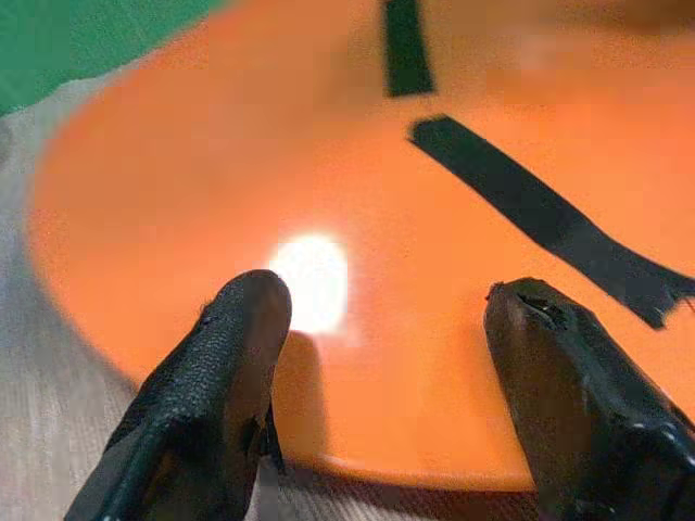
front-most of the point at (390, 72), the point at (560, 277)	The point at (560, 277)
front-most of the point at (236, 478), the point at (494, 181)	The point at (236, 478)
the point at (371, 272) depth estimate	12.2cm
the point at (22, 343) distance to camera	13.9cm
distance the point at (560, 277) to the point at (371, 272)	4.8cm
